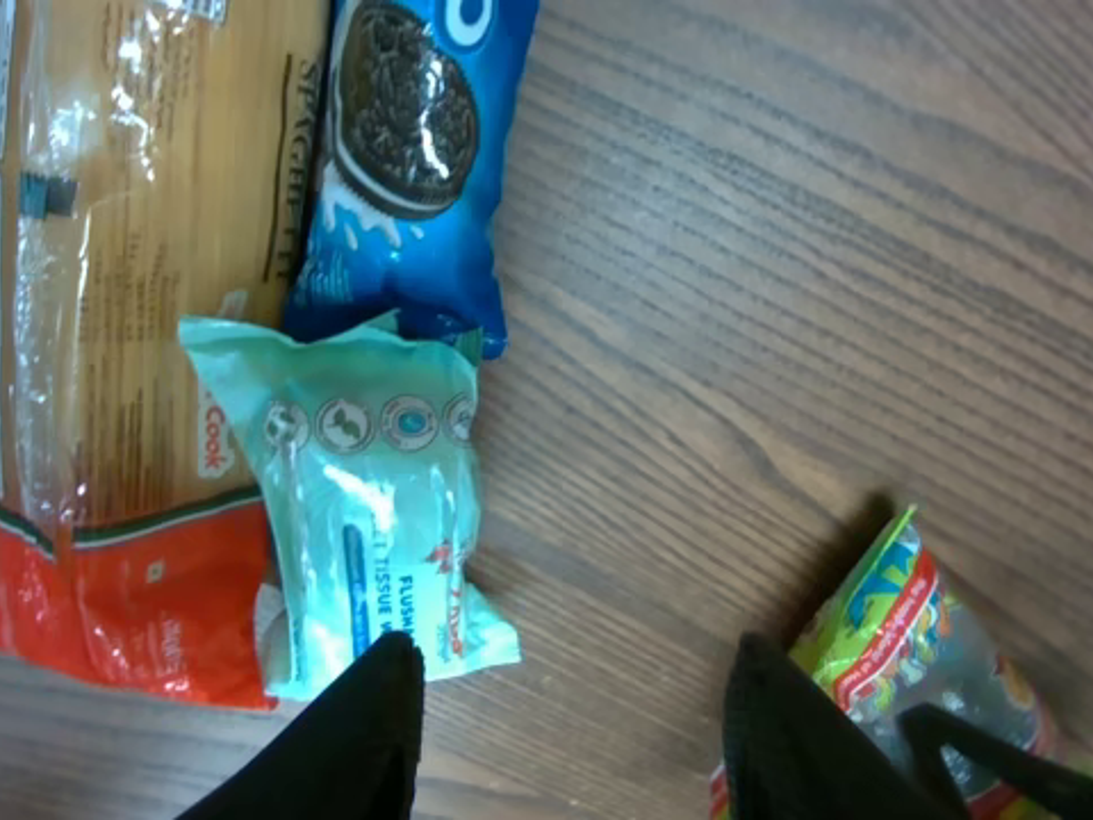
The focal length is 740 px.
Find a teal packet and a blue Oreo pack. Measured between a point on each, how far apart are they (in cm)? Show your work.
Teal packet: at (347, 406), depth ≈ 18.0 cm
Blue Oreo pack: at (429, 55), depth ≈ 16.8 cm
Offset across the image ≈ 8.3 cm
Depth offset = 18.0 - 16.8 = 1.2 cm
Straight-line distance = √(offset across the image² + depth offset²) = √(8.3² + 1.2²) = 8.4 cm
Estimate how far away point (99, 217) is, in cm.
15.7
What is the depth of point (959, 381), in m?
0.250
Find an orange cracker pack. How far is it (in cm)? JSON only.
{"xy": [144, 99], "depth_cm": 15.4}
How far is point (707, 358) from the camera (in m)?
0.237
